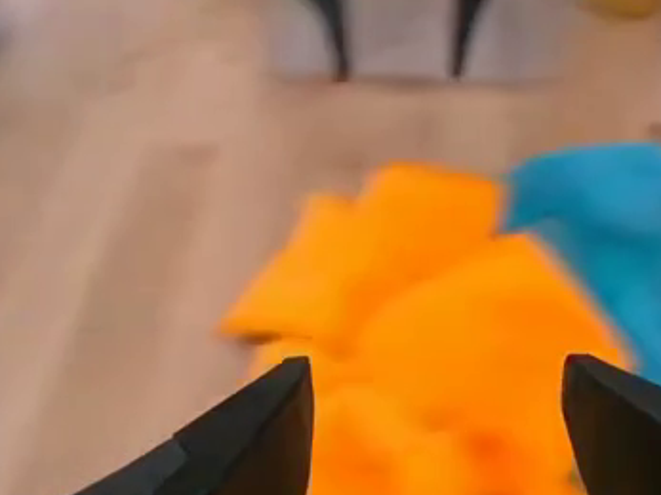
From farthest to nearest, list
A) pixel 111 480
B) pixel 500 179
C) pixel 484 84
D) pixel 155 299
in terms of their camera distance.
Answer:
pixel 484 84
pixel 500 179
pixel 155 299
pixel 111 480

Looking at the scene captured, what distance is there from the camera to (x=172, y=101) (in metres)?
0.452

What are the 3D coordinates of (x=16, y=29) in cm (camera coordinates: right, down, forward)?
(-24.9, -17.3, 52.3)

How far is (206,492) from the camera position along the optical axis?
0.062m

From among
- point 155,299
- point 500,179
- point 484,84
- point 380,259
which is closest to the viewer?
point 380,259

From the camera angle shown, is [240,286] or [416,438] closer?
[416,438]

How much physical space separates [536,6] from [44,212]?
1.354 feet

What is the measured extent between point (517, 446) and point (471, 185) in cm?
14.1

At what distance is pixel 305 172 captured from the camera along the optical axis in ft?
1.308

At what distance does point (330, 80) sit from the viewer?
461mm

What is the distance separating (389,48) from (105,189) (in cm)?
23.6

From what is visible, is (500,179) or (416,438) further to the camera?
(500,179)

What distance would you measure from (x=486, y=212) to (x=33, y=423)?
241 millimetres

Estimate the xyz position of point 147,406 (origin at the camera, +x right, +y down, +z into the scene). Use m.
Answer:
(-0.087, 0.076, 0.298)

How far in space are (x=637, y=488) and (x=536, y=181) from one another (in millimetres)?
268

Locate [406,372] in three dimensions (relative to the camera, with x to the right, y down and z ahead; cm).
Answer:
(3.1, 5.1, 24.6)

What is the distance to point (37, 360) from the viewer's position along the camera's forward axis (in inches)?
12.53

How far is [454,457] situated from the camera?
0.214 m

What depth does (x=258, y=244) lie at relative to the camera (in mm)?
361

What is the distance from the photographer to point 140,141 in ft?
1.395

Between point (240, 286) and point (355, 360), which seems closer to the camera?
point (355, 360)

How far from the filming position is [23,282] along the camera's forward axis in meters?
0.351

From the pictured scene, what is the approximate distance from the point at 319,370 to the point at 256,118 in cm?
23.0
